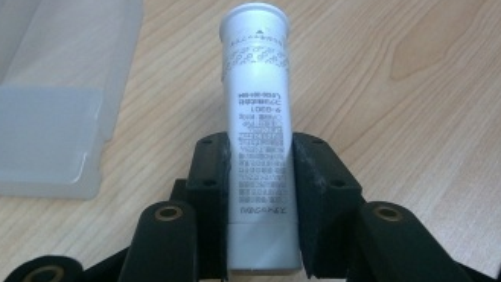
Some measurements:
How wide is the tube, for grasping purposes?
1.9 cm.
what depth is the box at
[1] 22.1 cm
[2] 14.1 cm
[2] 14.1 cm
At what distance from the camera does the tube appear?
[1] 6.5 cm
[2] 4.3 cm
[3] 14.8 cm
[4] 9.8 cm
[4] 9.8 cm
